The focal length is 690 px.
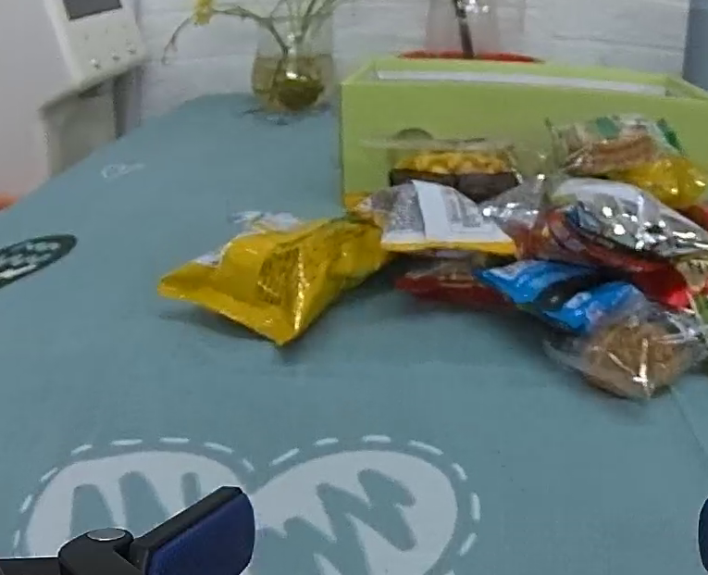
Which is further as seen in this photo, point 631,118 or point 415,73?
point 415,73

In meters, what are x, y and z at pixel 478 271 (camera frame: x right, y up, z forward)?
(0.062, 0.008, 0.343)

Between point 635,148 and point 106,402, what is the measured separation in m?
0.302

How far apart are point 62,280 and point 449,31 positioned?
25.13 inches

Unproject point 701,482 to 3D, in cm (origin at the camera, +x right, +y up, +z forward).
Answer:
(12.7, -7.2, 22.5)

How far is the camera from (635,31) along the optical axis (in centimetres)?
89.8

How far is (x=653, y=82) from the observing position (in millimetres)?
583

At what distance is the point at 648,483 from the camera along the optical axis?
0.747 ft

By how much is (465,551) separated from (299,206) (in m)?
0.351

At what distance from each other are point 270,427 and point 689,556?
166 mm

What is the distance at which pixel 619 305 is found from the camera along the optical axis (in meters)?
0.302

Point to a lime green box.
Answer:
(534,127)

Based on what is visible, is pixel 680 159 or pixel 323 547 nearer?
pixel 323 547

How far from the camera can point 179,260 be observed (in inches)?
17.14

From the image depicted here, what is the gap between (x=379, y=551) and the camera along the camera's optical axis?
210 millimetres

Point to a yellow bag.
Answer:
[275, 275]

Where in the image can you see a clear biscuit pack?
(631, 354)

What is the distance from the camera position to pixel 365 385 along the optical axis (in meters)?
0.297

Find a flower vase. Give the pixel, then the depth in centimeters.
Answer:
[293, 76], 85.0 centimeters

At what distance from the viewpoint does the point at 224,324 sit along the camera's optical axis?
356 mm

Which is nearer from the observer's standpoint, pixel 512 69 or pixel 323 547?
pixel 323 547
